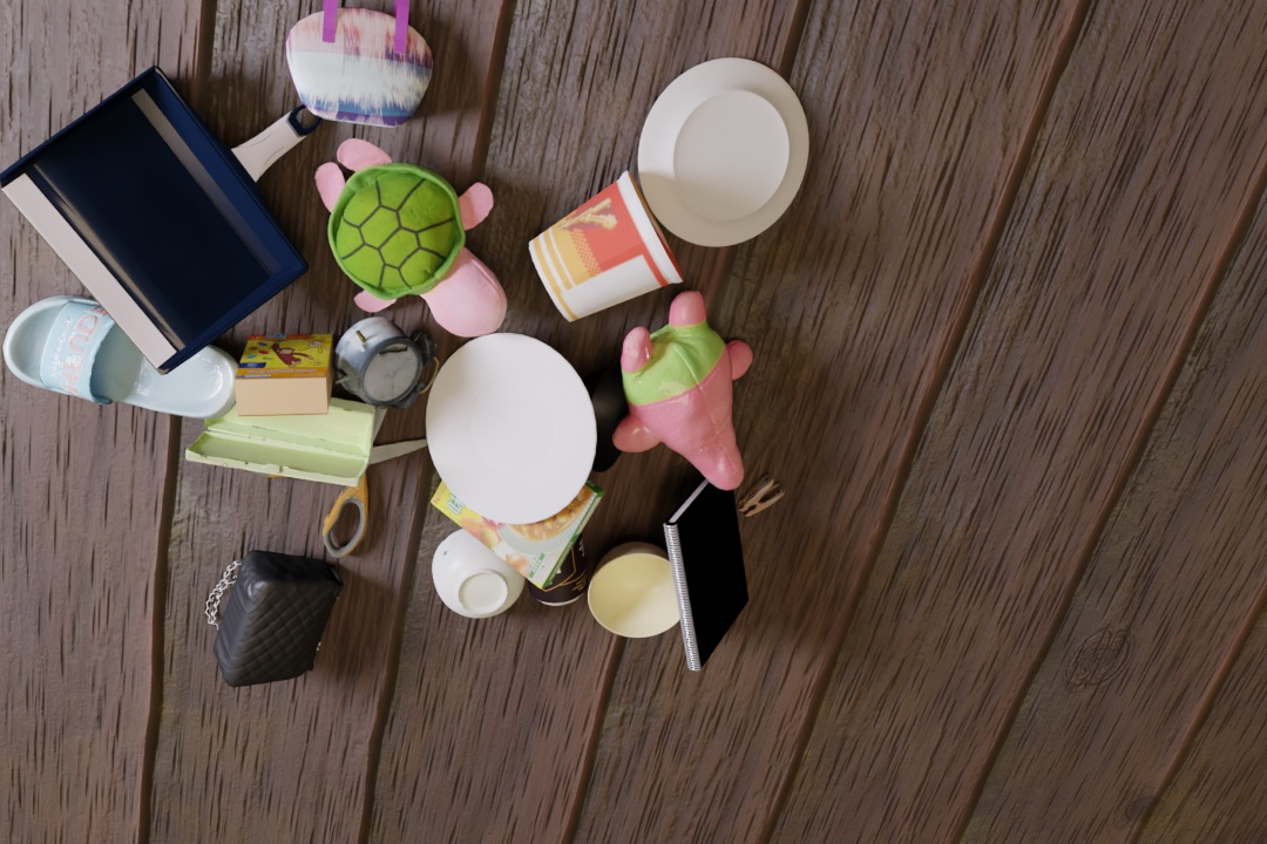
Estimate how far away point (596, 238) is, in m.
1.042
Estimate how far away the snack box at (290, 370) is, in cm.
111.3
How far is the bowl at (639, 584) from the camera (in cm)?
128.7
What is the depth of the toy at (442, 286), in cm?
109.1
